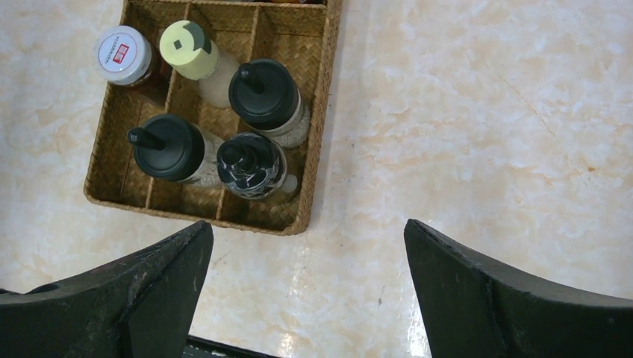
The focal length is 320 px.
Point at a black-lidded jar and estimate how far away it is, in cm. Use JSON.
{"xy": [269, 104], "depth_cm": 28.8}
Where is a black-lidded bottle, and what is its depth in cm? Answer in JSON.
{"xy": [257, 171], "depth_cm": 28.1}
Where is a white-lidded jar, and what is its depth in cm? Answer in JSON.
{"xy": [203, 63], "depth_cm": 32.2}
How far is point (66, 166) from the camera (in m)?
0.44
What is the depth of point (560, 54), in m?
0.37
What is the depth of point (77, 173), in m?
0.44
